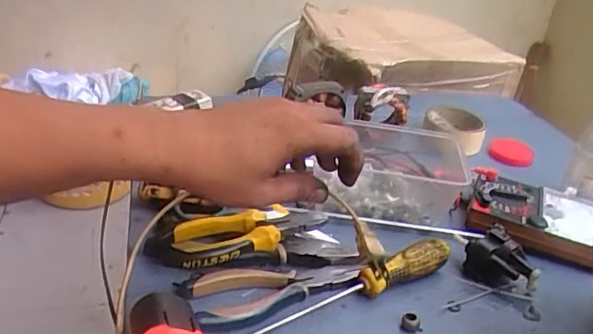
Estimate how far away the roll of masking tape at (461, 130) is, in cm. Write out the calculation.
Edges: (427, 109), (482, 145)
Physical size across the line of sight ≈ 9.2 cm
Size in the image = sqrt((482 - 427)^2 + (145 - 109)^2) = 66 px
Focal length ≈ 540 px
Depth = focal length * physical size / size in the image = 540 * 9.2 / 66 = 75.3 cm
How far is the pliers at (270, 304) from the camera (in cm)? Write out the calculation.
Edges: (181, 295), (360, 266)
Physical size across the line of sight ≈ 15.7 cm
Size in the image = sqrt((360 - 181)^2 + (295 - 266)^2) = 181 px
Depth = focal length * physical size / size in the image = 540 * 15.7 / 181 = 46.8 cm
